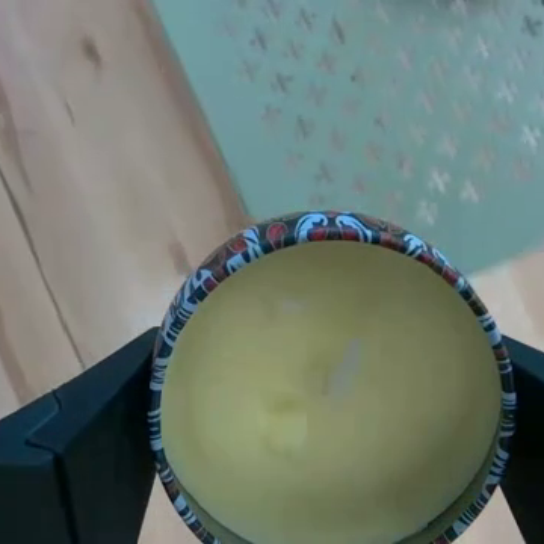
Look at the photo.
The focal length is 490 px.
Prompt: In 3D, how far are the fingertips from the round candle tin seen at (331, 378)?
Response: about 0.020 m

